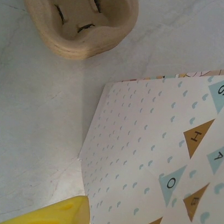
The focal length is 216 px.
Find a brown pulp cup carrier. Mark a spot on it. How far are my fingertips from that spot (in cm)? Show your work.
Where the fingertips would meet: at (127, 207), depth ≈ 9.3 cm
Brown pulp cup carrier: at (82, 20), depth ≈ 24.6 cm
Ahead = object depth - fingertip depth = 24.6 - 9.3 = 15.3 cm
Right of the fingertips ≈ -5.0 cm
Down from the fingertips ≈ -15.6 cm
Straight-line distance = sqrt(ahead^2 + right^2 + down^2) = sqrt(15.3^2 + (-5.0)^2 + (-15.6)^2) = 22.4 cm
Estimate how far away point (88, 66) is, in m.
0.290
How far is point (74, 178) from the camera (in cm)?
29.3
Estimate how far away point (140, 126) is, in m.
0.138
